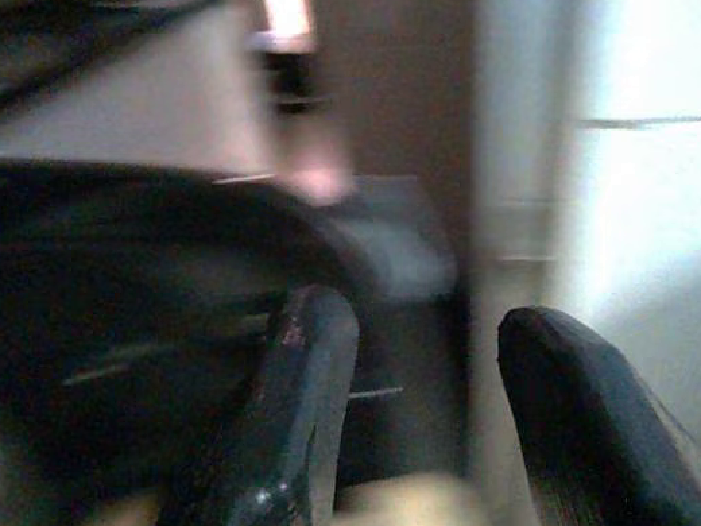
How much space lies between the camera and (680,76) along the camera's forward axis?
244 millimetres

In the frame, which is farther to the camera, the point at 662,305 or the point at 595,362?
the point at 662,305

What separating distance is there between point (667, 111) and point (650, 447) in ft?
0.82

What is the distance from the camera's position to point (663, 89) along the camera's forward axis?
0.815 feet

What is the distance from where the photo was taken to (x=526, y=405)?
0.288 feet

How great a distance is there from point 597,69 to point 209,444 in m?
0.25

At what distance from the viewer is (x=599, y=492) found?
0.06 m

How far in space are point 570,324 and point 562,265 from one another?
0.25m

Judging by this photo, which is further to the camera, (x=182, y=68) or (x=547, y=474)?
(x=182, y=68)

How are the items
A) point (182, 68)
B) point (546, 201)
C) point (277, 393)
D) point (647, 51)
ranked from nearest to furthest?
point (277, 393)
point (647, 51)
point (546, 201)
point (182, 68)

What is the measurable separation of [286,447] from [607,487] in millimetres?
36

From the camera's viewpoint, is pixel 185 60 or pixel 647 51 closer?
pixel 647 51

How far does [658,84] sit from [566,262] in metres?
0.11

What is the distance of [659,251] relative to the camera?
313mm

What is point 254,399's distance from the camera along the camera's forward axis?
2.61 inches

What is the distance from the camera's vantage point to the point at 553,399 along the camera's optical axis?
0.07 metres

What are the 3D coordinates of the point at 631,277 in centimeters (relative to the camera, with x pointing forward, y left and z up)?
(32.3, -17.0, -0.9)

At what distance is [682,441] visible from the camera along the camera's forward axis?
0.06 m

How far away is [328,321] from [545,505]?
0.04 m

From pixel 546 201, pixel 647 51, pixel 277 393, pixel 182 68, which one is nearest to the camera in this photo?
pixel 277 393

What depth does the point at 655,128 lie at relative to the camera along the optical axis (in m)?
0.26

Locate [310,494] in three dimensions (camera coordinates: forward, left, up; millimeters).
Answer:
(62, 4, -26)

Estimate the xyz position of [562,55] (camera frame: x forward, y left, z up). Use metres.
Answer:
(0.268, -0.105, 0.103)
